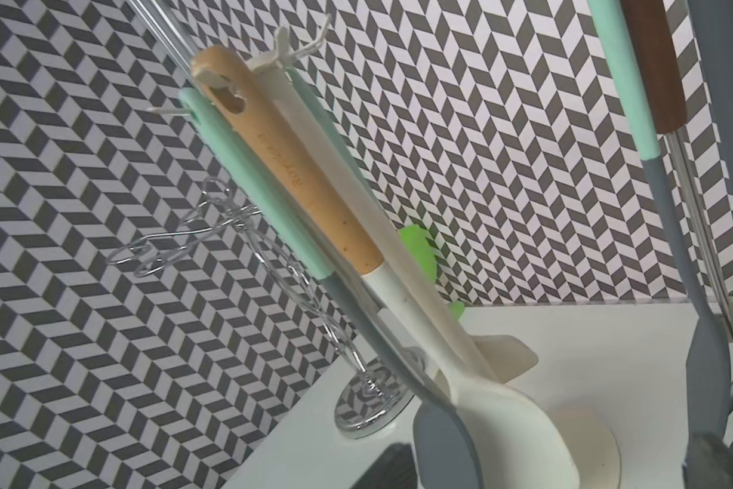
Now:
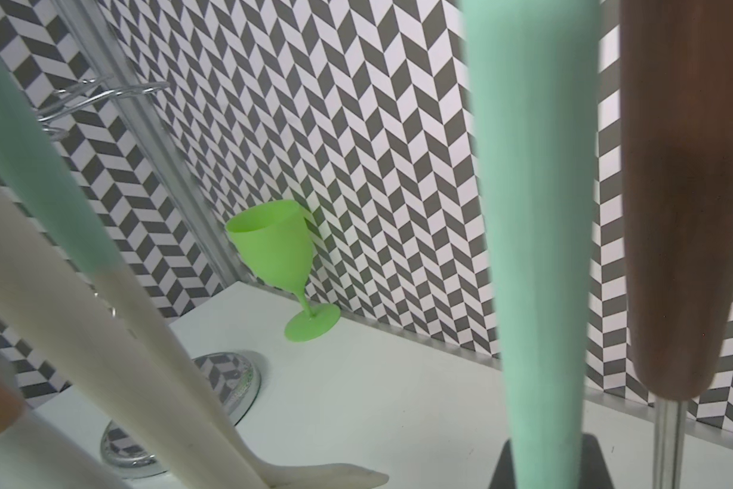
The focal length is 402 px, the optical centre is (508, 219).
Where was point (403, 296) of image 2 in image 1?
[509, 273]
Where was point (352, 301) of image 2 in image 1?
[470, 294]
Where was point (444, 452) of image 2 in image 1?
[573, 367]
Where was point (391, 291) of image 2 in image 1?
[498, 273]
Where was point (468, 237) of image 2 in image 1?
[548, 203]
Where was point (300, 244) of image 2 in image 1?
[424, 256]
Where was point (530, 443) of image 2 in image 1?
moved
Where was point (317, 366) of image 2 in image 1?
hidden
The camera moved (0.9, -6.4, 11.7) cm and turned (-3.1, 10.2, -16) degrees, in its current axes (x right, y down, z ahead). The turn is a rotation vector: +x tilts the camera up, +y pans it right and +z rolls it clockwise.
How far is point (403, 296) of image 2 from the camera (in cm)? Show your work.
Same point in image 1: (509, 273)
Lens distortion: small
With the camera's turn undone = (509, 273) rotated by (3.1, -10.2, 16) degrees = (426, 240)
Shift in y = 240 - 296 = -56 px
Pixels from centre = 240 - 219 = 21 px
Depth = (focal length * move down - pixels from centre * move ahead) / shift = (402 * (-6.4) - 21 * 11.7) / (-56) = (-2572.8 - 245.7) / (-56) = -2818.5 / (-56) = 50.3 cm
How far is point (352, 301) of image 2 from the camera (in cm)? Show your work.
Same point in image 1: (470, 294)
Lens distortion: small
With the camera's turn undone = (470, 294) rotated by (3.1, -10.2, 16) degrees = (380, 250)
Shift in y = 250 - 301 = -51 px
Pixels from centre = 250 - 219 = 31 px
Depth = (focal length * move down - pixels from centre * move ahead) / shift = (402 * (-6.4) - 31 * 11.7) / (-51) = (-2572.8 - 362.7) / (-51) = -2935.5 / (-51) = 57.6 cm
